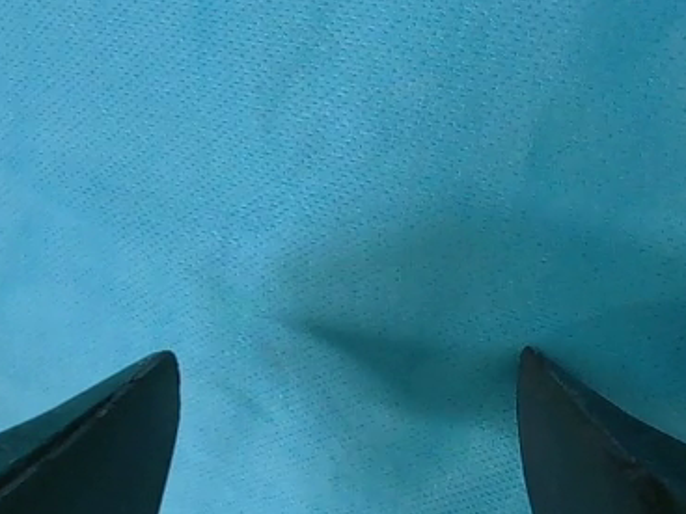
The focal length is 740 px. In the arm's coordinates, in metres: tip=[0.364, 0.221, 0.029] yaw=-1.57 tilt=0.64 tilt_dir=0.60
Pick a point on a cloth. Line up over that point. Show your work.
Cloth: pixel (345, 120)
Where the gripper would land: (372, 342)
Error right in the picture ~ -0.005 m
Error up in the picture ~ 0.048 m
Picture right, in the arm's axes = (cos(yaw), sin(yaw)) = (cos(-1.57), sin(-1.57)) = (0.001, -1.000)
Picture up, in the arm's axes = (-sin(yaw), cos(yaw)) = (1.000, 0.001)
Move = error right * picture right + error up * picture up = -0.005 * (0.001, -1.000) + 0.048 * (1.000, 0.001) = (0.048, 0.005) m
New position = tip + move = (0.364, 0.221) + (0.048, 0.005) = (0.412, 0.226) m
Distance to move = sqrt(0.048**2 + 0.005**2) = 0.048 m
Lined up to begin with (within 0.02 m)? 0.048 >= 0.02, so no
